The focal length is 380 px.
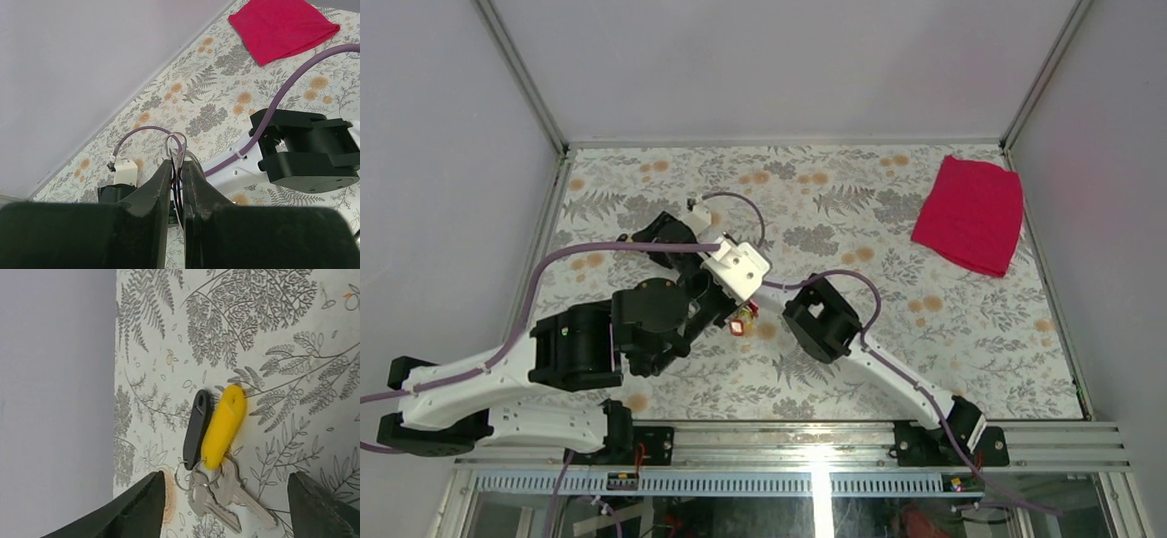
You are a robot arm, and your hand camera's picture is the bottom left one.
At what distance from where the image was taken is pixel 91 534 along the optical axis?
8.7 centimetres

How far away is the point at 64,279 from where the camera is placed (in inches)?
16.48

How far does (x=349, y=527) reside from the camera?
8.3cm

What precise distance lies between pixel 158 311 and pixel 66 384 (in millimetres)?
174

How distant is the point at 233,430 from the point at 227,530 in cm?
5.2

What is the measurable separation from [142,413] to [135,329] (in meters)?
0.072

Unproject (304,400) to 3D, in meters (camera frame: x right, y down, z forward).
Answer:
(0.049, -0.001, 0.146)

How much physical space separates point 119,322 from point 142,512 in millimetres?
271

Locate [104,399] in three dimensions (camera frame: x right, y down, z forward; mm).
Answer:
(-80, -3, 429)

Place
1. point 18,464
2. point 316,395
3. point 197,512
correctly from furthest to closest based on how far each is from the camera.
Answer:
point 18,464
point 197,512
point 316,395

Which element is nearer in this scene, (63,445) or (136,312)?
(136,312)

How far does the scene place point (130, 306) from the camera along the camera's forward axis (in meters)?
0.335

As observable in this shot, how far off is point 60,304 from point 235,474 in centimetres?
30.8

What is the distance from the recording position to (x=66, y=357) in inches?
16.36

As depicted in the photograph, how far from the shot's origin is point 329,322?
0.448ft

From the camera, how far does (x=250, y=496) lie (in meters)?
0.173

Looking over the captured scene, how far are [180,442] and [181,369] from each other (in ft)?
0.150

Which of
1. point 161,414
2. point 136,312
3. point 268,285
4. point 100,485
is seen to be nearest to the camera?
point 268,285

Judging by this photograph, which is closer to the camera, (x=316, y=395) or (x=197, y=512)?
(x=316, y=395)

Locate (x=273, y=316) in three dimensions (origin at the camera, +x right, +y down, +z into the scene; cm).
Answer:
(4.1, -3.8, 16.6)

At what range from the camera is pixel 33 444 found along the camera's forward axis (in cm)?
39.8

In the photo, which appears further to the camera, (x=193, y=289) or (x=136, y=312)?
(x=136, y=312)

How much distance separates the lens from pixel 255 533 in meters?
0.168
